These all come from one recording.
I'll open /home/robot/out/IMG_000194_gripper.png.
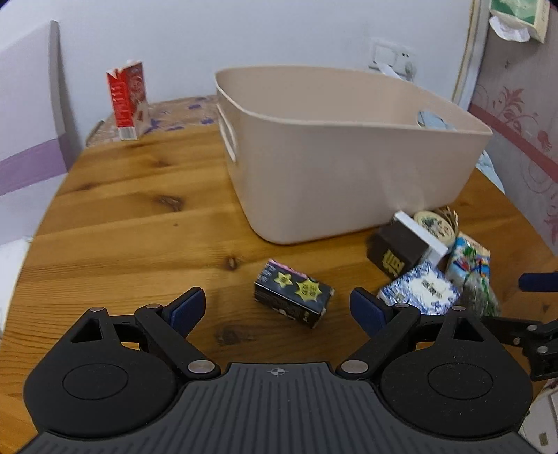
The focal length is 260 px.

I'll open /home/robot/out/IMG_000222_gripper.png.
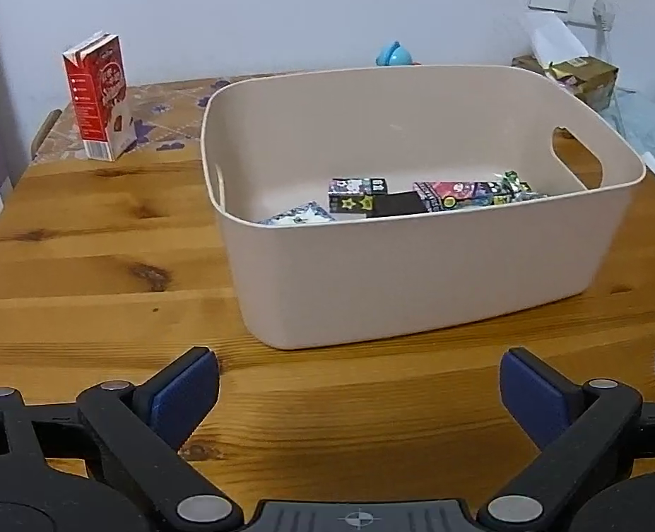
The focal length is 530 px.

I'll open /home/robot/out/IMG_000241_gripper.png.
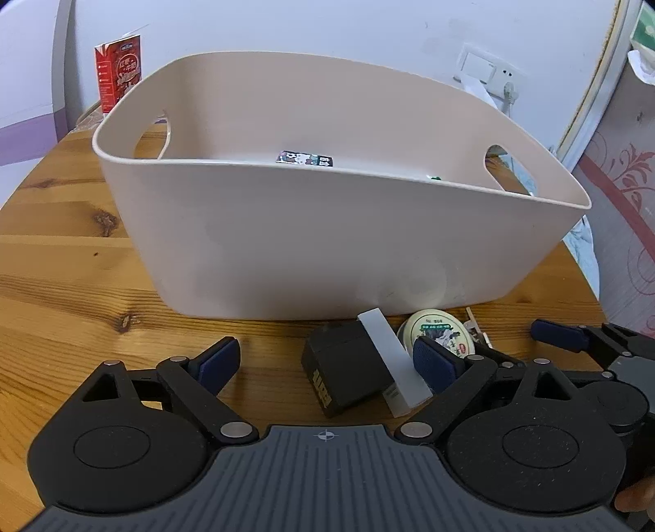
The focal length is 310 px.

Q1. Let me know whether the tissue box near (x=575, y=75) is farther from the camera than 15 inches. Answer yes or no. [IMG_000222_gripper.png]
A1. Yes.

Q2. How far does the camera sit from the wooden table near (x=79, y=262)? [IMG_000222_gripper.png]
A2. 16.7 inches.

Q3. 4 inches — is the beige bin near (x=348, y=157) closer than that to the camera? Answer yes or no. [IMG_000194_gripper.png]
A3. No.

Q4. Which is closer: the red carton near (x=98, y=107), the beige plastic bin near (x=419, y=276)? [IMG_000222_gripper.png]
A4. The beige plastic bin.

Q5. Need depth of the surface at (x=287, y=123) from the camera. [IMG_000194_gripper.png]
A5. 5.3 inches.

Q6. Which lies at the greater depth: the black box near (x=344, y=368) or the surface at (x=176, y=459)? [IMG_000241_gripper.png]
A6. The black box near (x=344, y=368).

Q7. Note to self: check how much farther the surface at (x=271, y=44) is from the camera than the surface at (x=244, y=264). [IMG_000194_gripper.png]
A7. 11.2 inches.

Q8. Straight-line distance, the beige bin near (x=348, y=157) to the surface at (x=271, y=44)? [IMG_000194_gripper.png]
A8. 20.3 inches.

